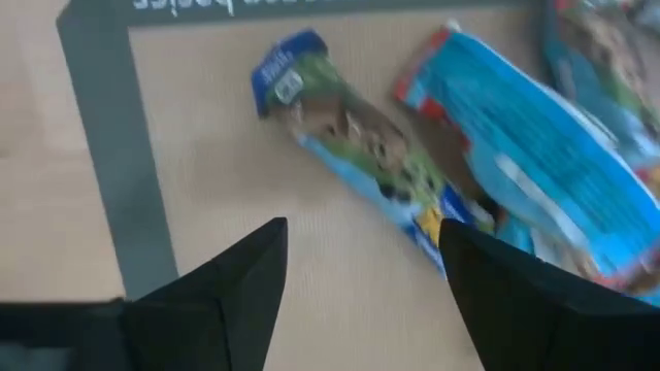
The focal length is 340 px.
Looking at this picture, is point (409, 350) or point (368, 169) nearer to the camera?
point (368, 169)

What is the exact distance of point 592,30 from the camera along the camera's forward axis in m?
0.126

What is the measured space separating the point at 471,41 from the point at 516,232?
8.0 cm

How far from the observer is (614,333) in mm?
46

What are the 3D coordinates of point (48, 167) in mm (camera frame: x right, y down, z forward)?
(-117, -7, 136)

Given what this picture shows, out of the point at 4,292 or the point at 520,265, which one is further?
the point at 4,292

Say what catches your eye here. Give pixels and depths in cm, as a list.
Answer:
- green-and-blue bar (356,166): 12.9 cm

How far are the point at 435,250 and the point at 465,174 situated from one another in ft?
0.114

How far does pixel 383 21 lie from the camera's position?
0.137 metres

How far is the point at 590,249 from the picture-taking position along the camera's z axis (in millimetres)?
121

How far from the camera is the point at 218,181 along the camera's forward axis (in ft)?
0.478

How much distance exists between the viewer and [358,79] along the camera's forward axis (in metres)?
0.142

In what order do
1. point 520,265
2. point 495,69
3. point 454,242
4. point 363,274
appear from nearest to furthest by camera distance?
point 520,265, point 454,242, point 495,69, point 363,274

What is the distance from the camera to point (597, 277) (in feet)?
0.421

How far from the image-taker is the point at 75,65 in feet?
0.420

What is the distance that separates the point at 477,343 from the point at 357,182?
71mm

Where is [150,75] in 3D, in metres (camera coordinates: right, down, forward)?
(-0.072, -0.043, 0.132)

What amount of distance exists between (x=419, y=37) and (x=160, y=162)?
12.3cm
